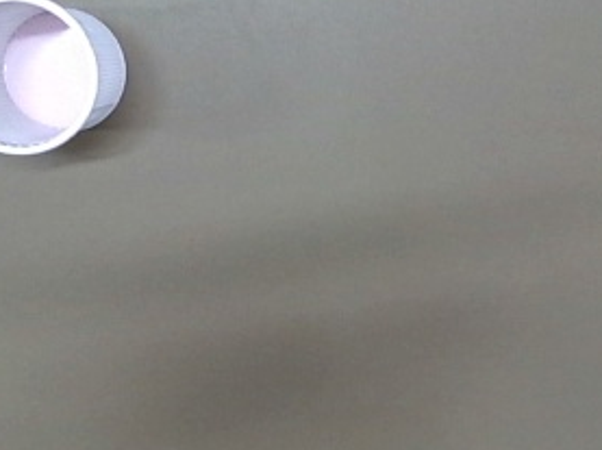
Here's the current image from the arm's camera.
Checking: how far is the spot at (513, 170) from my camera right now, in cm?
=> 58.1 centimeters.
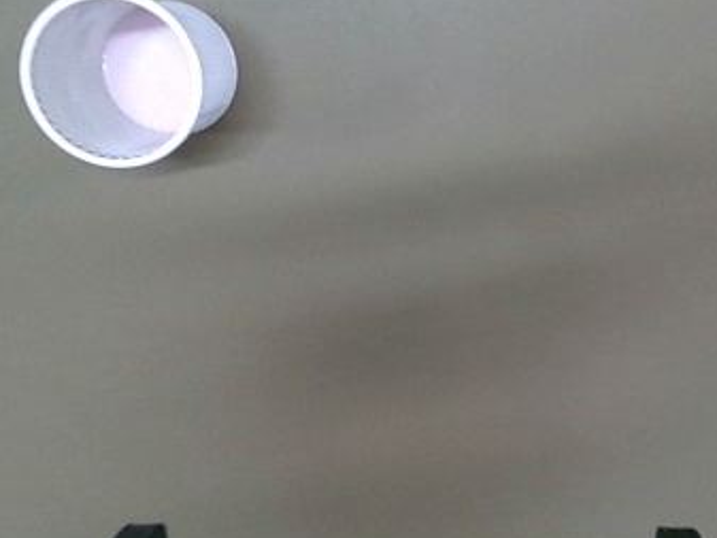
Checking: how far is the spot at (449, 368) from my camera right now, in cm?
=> 56.3 centimeters.
